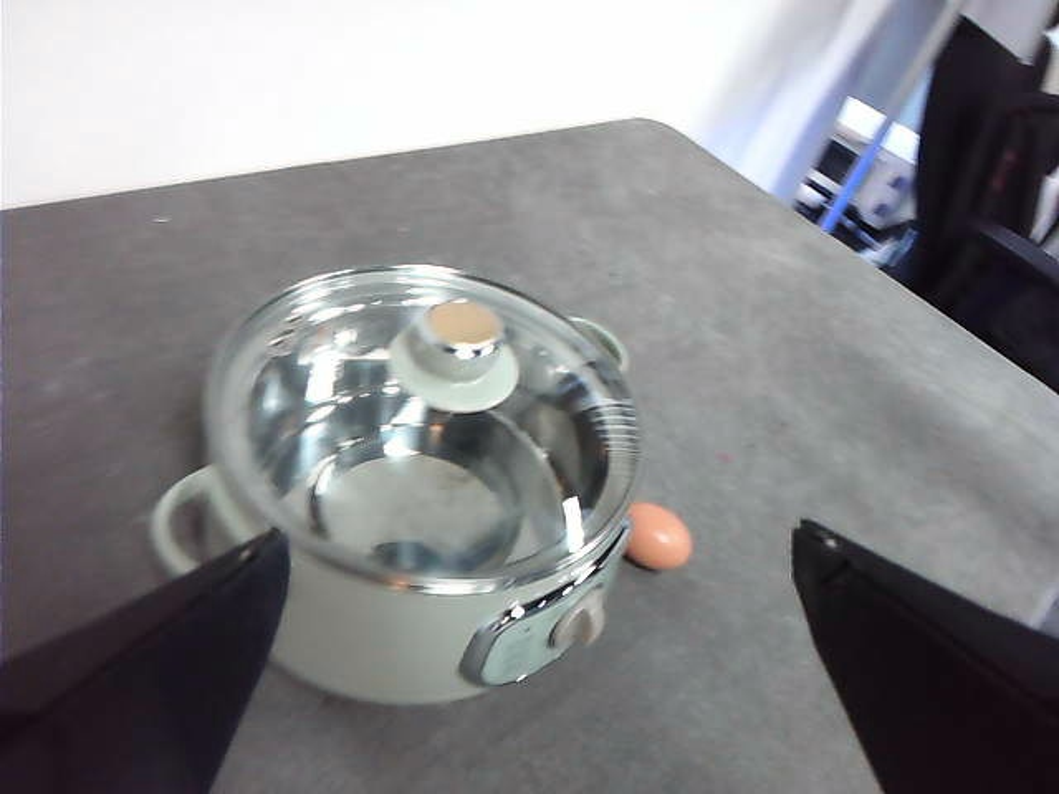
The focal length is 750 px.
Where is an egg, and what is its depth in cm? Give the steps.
Pixel: (659, 541)
Edges: (657, 569), (662, 507)
Size in pixels = sqrt((662 - 657)^2 + (569 - 507)^2) = 62 px
Real size: about 4.4 cm
Depth = focal length * real size / size in pixels = 750 * 4.4 / 62 = 53.2 cm
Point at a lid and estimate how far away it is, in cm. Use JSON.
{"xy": [409, 417], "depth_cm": 52.4}
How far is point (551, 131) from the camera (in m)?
1.028
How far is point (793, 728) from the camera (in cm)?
48.4
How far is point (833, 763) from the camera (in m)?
0.474
